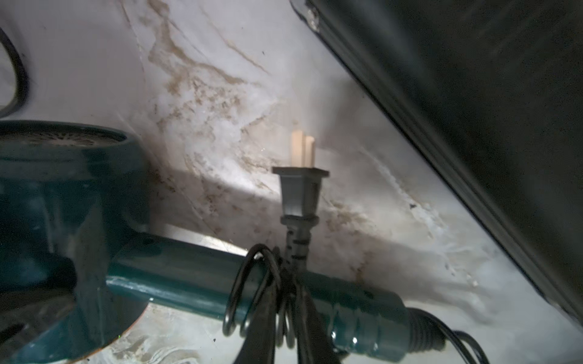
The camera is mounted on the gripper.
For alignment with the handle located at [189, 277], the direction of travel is left.
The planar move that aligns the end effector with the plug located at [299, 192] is 0.5 centimetres to the right and 4.3 centimetres up.
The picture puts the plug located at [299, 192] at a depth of 9.1 centimetres.
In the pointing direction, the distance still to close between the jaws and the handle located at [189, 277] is 1.2 centimetres.
